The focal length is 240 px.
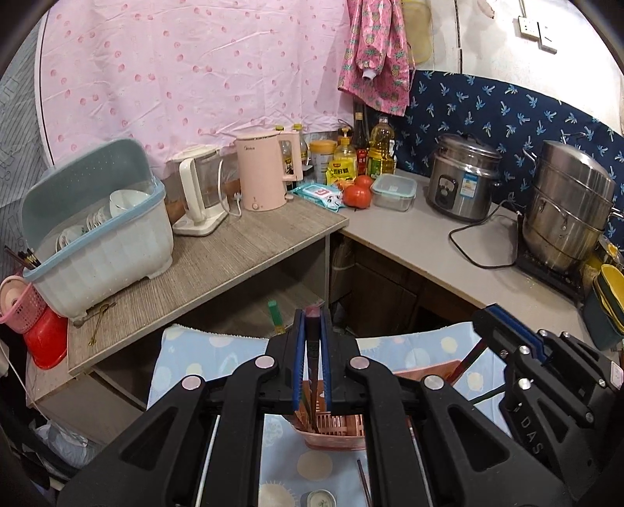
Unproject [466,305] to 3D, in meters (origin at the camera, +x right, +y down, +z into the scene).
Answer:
(0.394, 0.135, 0.514)

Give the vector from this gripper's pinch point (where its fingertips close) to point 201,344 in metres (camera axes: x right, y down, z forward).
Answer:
(-0.201, 0.131, 0.252)

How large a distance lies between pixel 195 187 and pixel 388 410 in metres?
0.61

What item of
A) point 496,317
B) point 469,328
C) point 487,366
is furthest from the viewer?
point 469,328

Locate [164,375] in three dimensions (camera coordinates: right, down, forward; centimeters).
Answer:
(-26.4, 21.8, 32.8)

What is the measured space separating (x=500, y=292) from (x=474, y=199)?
0.33 m

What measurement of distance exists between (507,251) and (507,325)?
2.175ft

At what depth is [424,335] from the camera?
380 mm

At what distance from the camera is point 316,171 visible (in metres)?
0.87

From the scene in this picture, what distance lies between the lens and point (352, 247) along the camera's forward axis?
2.768 feet

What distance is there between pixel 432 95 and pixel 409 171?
1.381 feet

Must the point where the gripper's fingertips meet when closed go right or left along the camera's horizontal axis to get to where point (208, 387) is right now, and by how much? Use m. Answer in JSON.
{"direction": "left", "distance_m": 0.034}

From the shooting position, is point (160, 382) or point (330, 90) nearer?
point (160, 382)

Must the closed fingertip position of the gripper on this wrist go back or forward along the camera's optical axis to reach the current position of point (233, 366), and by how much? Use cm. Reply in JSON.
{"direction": "forward", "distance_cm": 22.0}

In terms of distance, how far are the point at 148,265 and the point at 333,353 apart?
51.1cm

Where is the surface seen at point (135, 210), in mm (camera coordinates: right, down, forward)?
(-332, -81, 356)

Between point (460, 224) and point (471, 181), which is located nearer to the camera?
point (471, 181)

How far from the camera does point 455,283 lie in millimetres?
475

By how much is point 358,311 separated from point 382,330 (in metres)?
0.14

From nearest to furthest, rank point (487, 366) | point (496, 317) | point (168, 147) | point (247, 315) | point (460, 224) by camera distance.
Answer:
point (496, 317), point (487, 366), point (168, 147), point (460, 224), point (247, 315)

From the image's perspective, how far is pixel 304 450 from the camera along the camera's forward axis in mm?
256

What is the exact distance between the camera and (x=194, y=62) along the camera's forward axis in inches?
18.46

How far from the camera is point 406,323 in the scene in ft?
2.68

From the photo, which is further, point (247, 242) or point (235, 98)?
point (235, 98)

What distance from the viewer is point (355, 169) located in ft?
2.71

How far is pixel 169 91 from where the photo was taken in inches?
18.41

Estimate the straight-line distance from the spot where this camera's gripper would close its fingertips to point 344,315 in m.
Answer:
1.04
